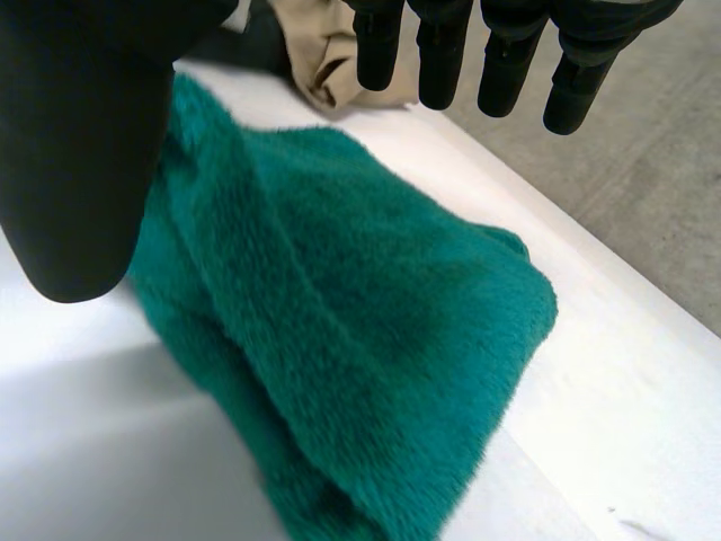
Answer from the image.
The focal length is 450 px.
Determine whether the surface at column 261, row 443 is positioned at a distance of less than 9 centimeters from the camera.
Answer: No
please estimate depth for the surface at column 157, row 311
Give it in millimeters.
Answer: 167 millimeters
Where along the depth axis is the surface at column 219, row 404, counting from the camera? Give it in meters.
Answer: 0.158 meters
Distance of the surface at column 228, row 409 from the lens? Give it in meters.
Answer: 0.156 meters
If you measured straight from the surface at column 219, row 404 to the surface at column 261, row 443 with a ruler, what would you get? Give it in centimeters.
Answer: 2.2 centimeters
